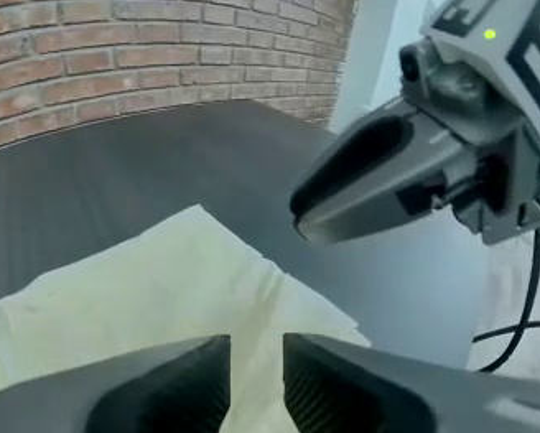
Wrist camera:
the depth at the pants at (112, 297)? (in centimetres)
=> About 19.0 cm
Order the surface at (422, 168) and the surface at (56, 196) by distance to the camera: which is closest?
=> The surface at (422, 168)
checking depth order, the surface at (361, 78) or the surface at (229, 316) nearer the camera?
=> The surface at (229, 316)
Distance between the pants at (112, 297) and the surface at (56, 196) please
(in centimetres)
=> About 22.0 cm
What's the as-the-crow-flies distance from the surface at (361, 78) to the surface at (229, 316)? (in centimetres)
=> About 128.2 cm
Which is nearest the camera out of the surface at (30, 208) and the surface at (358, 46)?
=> The surface at (30, 208)
